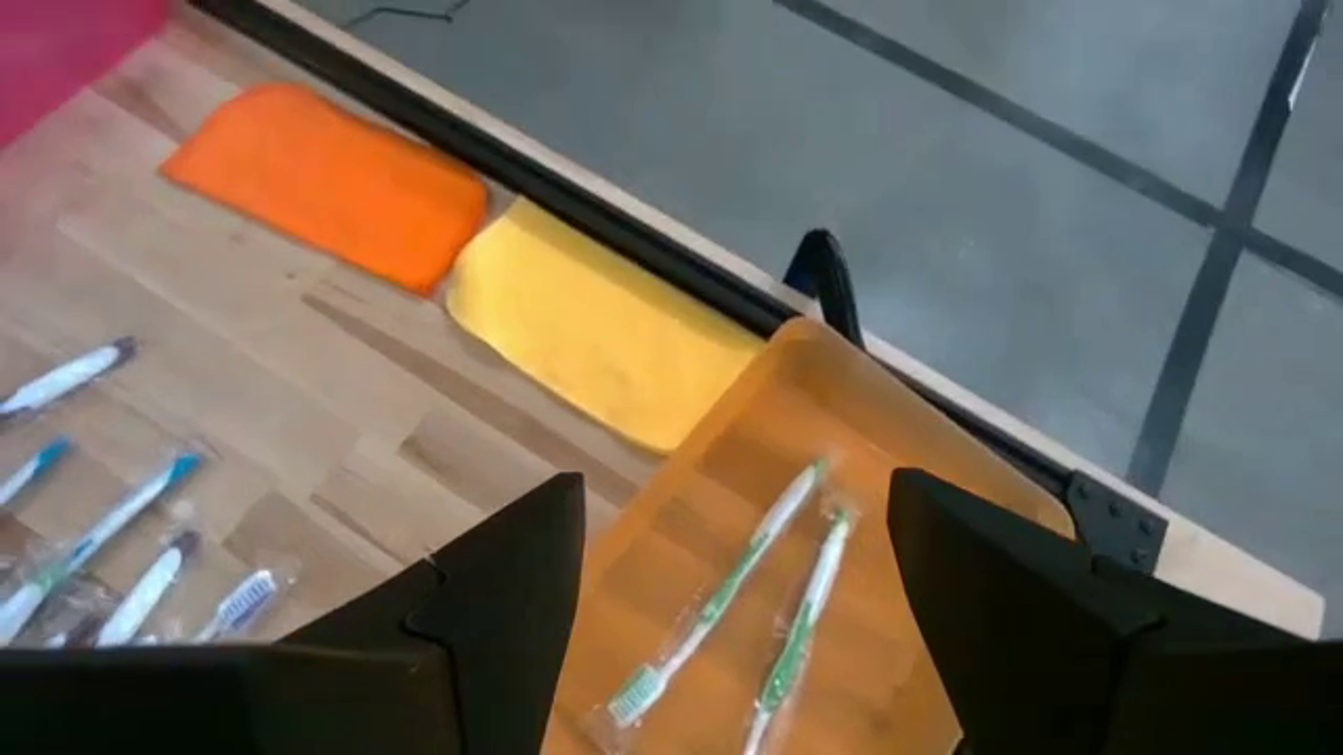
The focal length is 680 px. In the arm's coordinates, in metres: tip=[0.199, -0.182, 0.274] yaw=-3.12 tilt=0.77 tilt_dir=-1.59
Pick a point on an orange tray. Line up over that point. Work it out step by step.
Orange tray: pixel (813, 405)
Going straight down, the gripper lands at: (683, 618)
Gap right in the picture ≈ 0.079 m
Gap up in the picture ≈ 0.122 m
Picture right, in the arm's axes = (cos(yaw), sin(yaw)) = (cos(-3.12), sin(-3.12)) = (-1.000, -0.022)
Picture up, in the arm's axes = (-sin(yaw), cos(yaw)) = (0.022, -1.000)
Move = gap right × picture right + gap up × picture up = 0.079 × (-1.000, -0.022) + 0.122 × (0.022, -1.000) = (-0.076, -0.124) m
New position = tip + move = (0.199, -0.182) + (-0.076, -0.124) = (0.123, -0.306) m
Length of the move = √((-0.076)² + (-0.124)²) = 0.145 m
Already lined up (within 0.02 m)? 0.145 ≥ 0.02, so no
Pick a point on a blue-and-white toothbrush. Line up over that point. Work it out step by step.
Blue-and-white toothbrush: pixel (22, 607)
Going straight down, the gripper lands at: (683, 618)
Gap right in the picture ≈ -0.331 m
Gap up in the picture ≈ 0.000 m
Picture right, in the arm's axes = (cos(yaw), sin(yaw)) = (cos(-3.12), sin(-3.12)) = (-1.000, -0.022)
Picture up, in the arm's axes = (-sin(yaw), cos(yaw)) = (0.022, -1.000)
Move = gap right × picture right + gap up × picture up = -0.331 × (-1.000, -0.022) + 0.000 × (0.022, -1.000) = (0.331, 0.007) m
New position = tip + move = (0.199, -0.182) + (0.331, 0.007) = (0.530, -0.175) m
Length of the move = √(0.331² + 0.007²) = 0.331 m
Already lined up (within 0.02 m)? 0.331 ≥ 0.02, so no
